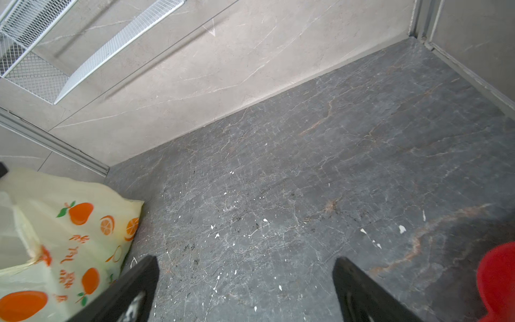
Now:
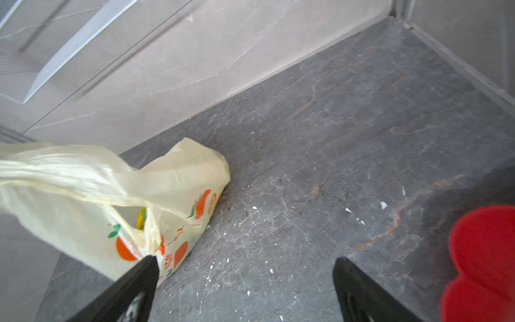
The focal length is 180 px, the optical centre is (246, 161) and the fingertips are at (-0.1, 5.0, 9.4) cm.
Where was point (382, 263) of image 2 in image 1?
[400, 291]
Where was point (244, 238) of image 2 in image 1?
[253, 251]
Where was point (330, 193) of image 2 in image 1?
[344, 211]
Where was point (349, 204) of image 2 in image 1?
[365, 224]
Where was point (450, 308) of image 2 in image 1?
out of view
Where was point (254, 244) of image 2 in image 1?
[264, 258]
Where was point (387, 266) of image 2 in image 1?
[405, 295]
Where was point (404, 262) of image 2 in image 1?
[425, 293]
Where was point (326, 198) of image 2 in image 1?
[340, 216]
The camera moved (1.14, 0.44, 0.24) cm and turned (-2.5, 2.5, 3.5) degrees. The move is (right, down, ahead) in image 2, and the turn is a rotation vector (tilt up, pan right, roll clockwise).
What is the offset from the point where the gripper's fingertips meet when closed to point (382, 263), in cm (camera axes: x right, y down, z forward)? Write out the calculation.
Match in image 1: (400, 291)
Lens distortion: small
Corrected for the turn = (400, 291) rotated by (2.5, -2.5, -3.5) degrees = (390, 266)
Shift in x = 390 - 382 = 8 px, too small to triangulate
Estimated depth ≈ 23.9 cm
Right of the camera ≈ 18.1 cm
Down from the camera ≈ 12.7 cm
Offset = (right, down, depth) - fingertips = (18.1, 12.7, 23.9) - (-0.1, 5.0, 9.4) = (18.2, 7.7, 14.5) cm
Between the fingers? no
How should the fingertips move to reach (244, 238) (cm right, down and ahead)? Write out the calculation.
Match in image 1: (253, 251)
Lens distortion: small
Corrected for the turn = (253, 251) rotated by (2.5, -2.5, -3.5) degrees = (250, 241)
Shift in x = 250 - 244 = 6 px, too small to triangulate
Estimated depth ≈ 33.8 cm
Right of the camera ≈ -0.3 cm
Down from the camera ≈ 13.7 cm
Offset = (right, down, depth) - fingertips = (-0.3, 13.7, 33.8) - (-0.1, 5.0, 9.4) = (-0.2, 8.7, 24.4) cm
Between the fingers? no
